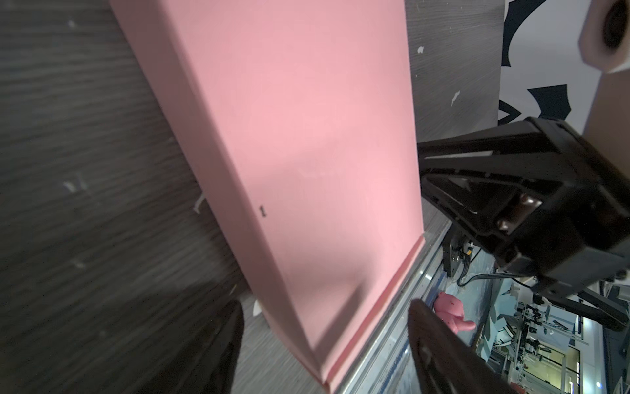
Determine the distance from the surface at x=162, y=226 to the surface at x=573, y=18.
Just about 676 mm.

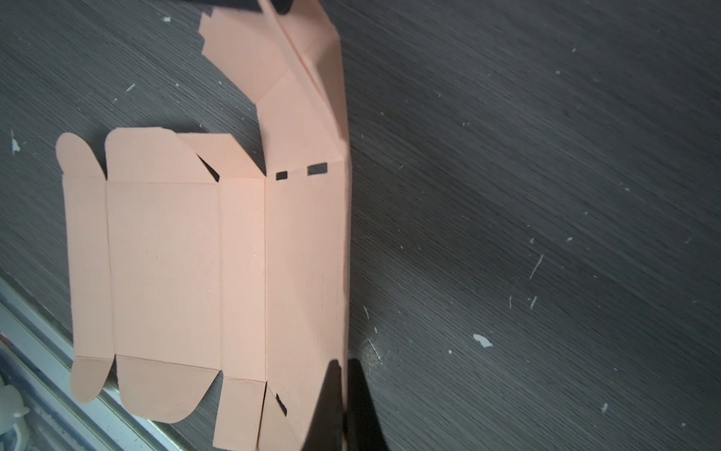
Determine the distance from the surface at x=170, y=278 to the surface at x=554, y=21.
Just about 312 mm.

